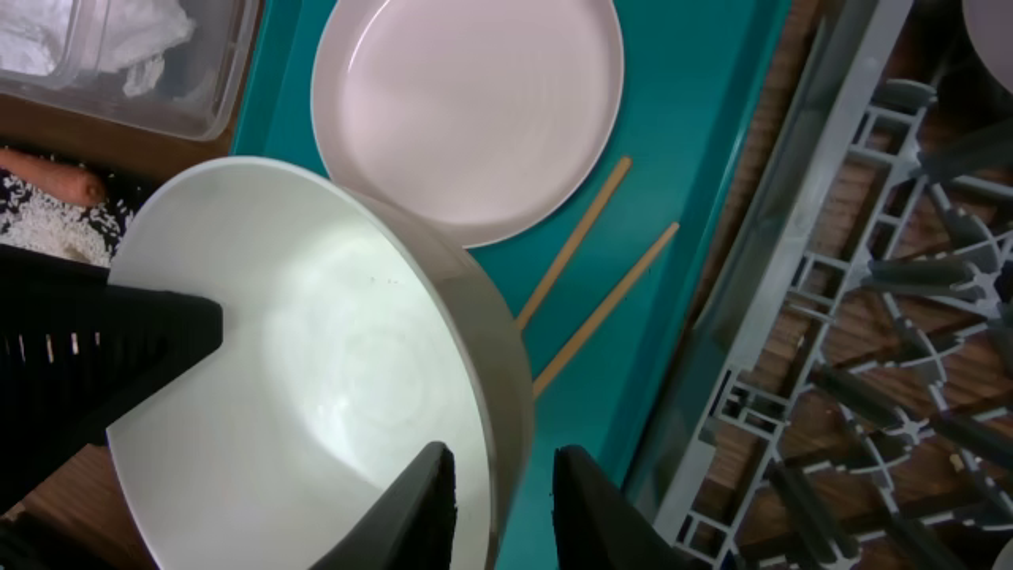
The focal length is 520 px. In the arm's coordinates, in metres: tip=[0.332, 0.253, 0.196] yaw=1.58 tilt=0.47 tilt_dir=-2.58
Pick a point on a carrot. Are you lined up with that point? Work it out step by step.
Carrot: pixel (68, 182)
Spot straight below the gripper: (513, 453)
Gap right in the image ≈ -0.383 m
Gap up in the image ≈ 0.099 m
Image right, in the arm's axes = (cos(yaw), sin(yaw)) = (cos(1.58), sin(1.58)) = (-0.009, 1.000)
Image up, in the arm's axes = (-sin(yaw), cos(yaw)) = (-1.000, -0.009)
Move = gap right × image right + gap up × image up = -0.383 × (-0.009, 1.000) + 0.099 × (-1.000, -0.009) = (-0.096, -0.384) m
Target = tip + move = (0.332, 0.253) + (-0.096, -0.384) = (0.236, -0.131) m
Length of the move = √((-0.096)² + (-0.384)²) = 0.396 m
Lined up (within 0.02 m)? 0.396 ≥ 0.02, so no
